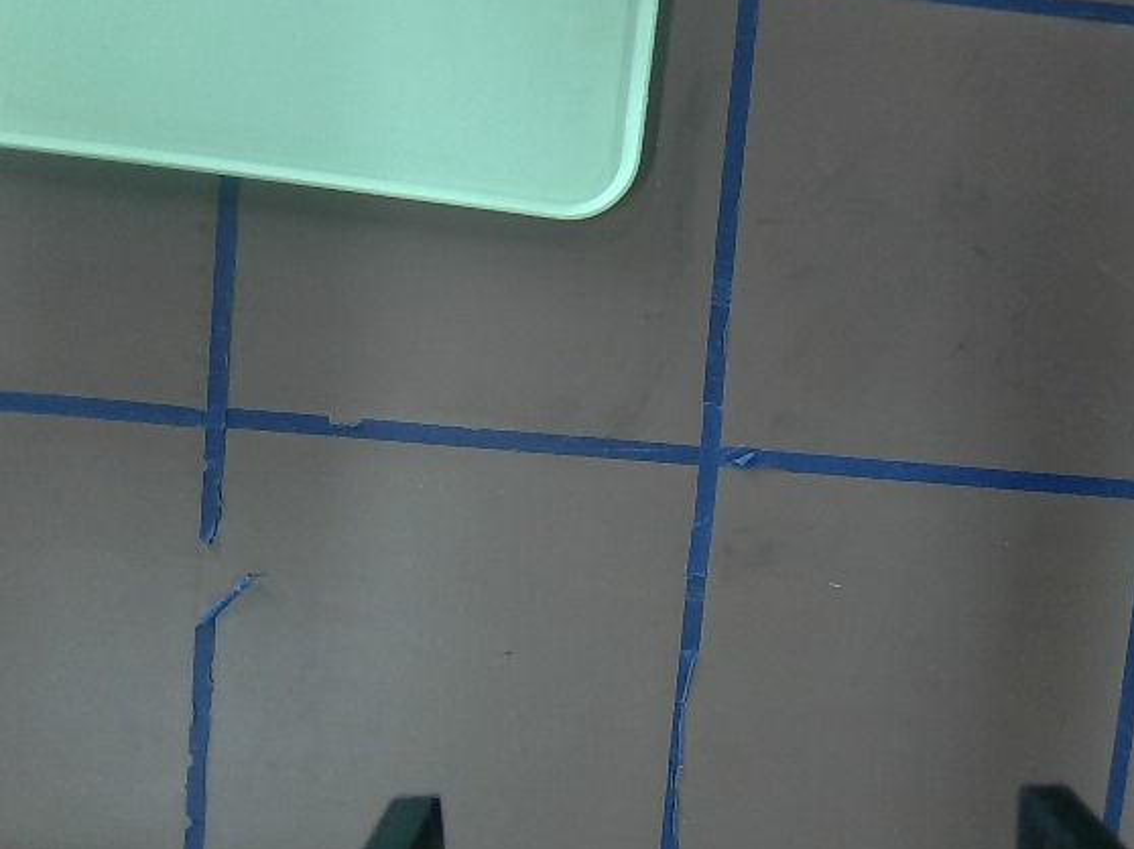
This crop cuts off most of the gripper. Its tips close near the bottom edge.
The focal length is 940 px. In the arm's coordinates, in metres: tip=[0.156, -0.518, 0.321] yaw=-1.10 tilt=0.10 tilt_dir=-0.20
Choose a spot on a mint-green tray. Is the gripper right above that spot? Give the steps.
Mint-green tray: pixel (494, 96)
Spot straight below the gripper: (644, 574)
Offset right in the picture ≈ -0.067 m
Offset up in the picture ≈ 0.234 m
Picture right, in the arm's axes = (cos(yaw), sin(yaw)) = (cos(-1.10), sin(-1.10)) = (0.454, -0.891)
Picture up, in the arm's axes = (-sin(yaw), cos(yaw)) = (0.891, 0.454)
Move = offset right × picture right + offset up × picture up = -0.067 × (0.454, -0.891) + 0.234 × (0.891, 0.454) = (0.178, 0.166) m
New position = tip + move = (0.156, -0.518) + (0.178, 0.166) = (0.334, -0.352) m
Length of the move = √(0.178² + 0.166²) = 0.243 m
Lined up (within 0.02 m)? 0.243 ≥ 0.02, so no
